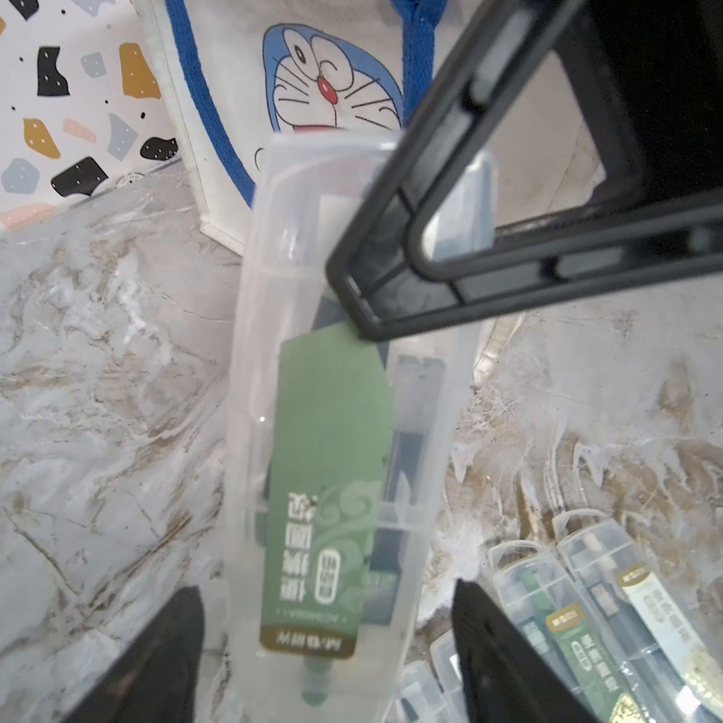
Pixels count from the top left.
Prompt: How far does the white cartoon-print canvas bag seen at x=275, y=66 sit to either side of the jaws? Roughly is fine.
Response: left 3 centimetres

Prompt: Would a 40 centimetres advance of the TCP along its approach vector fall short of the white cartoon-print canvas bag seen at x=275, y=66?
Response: no

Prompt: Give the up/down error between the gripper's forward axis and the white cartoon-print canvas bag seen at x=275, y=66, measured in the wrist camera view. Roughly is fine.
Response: up 13 centimetres

